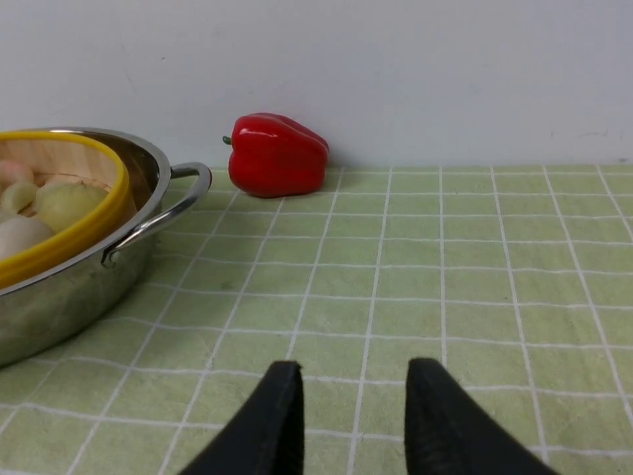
Which one is less deep in the scene, the spot at (269,160) or the spot at (312,365)? The spot at (312,365)
please estimate depth for the spot at (504,175)
[inches] 19 in
Estimate the true distance between the spot at (247,165) and the spot at (312,365). [inches] 8 in
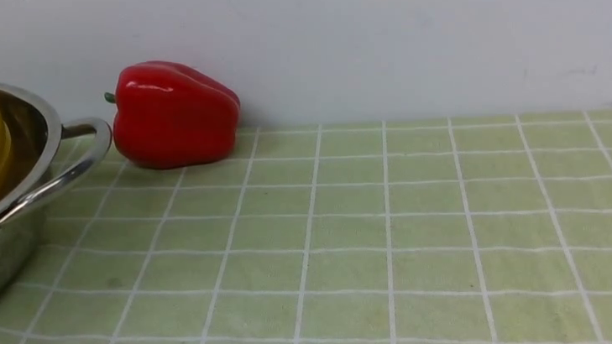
Which one is less deep in the scene, the spot at (202,58) or the spot at (124,226)? The spot at (124,226)
please estimate depth for the spot at (162,342)
[inches] 13 in
Estimate the true distance between the spot at (202,58) and the spot at (86,293). [inches] 8 in
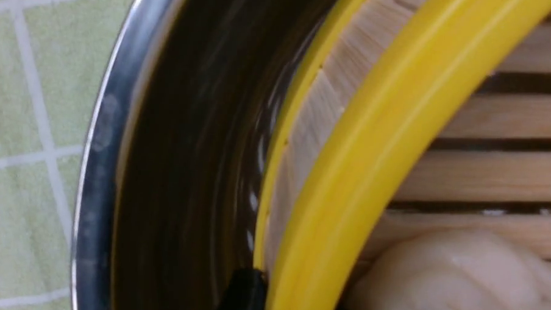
Which one is less deep in the scene, the spot at (94,24) or the spot at (403,130)? The spot at (403,130)
please estimate depth for the spot at (462,240)
[inches] 4 in
Estimate the true distance between the spot at (36,262) and the spot at (403,130). [inches] 6 in
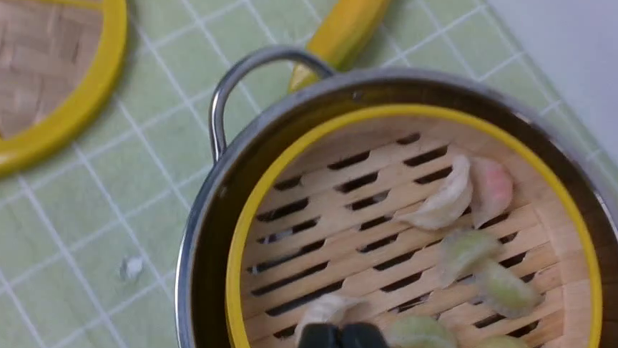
Which one is less deep in the scene, the spot at (493,16) or the spot at (355,285)? The spot at (355,285)
please estimate depth for the spot at (349,252)
[inches] 13 in
Estimate the true distance between the spot at (468,320) and the spot at (349,252). [inches] 3 in
